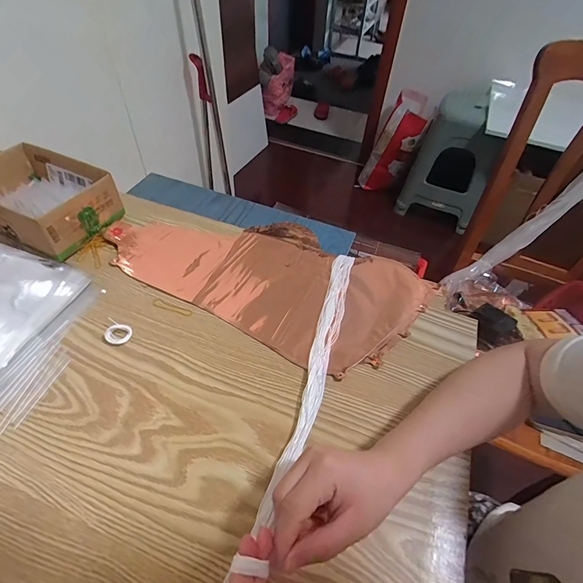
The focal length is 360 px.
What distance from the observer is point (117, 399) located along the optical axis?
0.375 meters

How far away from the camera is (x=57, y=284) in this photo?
0.450 meters

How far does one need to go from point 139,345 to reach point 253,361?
135mm

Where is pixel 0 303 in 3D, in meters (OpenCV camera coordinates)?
(-0.348, 0.015, 0.427)

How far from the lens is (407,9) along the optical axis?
3.990 feet

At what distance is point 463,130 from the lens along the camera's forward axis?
5.929 ft

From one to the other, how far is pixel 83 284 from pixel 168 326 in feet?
0.430

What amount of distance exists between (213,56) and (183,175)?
395 mm

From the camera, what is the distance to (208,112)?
1.090m

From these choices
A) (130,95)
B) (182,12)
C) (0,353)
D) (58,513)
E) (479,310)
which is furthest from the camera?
(130,95)

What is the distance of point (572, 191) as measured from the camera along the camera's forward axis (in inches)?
32.80

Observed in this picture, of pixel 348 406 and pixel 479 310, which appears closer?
pixel 348 406

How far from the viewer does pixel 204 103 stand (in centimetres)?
107.5

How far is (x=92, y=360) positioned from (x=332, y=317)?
0.284m

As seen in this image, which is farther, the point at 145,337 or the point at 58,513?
the point at 145,337

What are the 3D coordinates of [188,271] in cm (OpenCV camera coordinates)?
(-14.2, -2.8, 49.4)

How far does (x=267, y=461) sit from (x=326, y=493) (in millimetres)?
114

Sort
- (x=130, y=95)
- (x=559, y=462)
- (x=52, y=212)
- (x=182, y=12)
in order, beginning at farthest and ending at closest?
1. (x=130, y=95)
2. (x=182, y=12)
3. (x=559, y=462)
4. (x=52, y=212)

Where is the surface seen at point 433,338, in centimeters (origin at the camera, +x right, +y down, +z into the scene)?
(17.8, 6.0, 44.8)

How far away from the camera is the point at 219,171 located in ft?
4.066

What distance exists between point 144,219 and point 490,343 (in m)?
0.759

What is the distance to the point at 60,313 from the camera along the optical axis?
433 millimetres
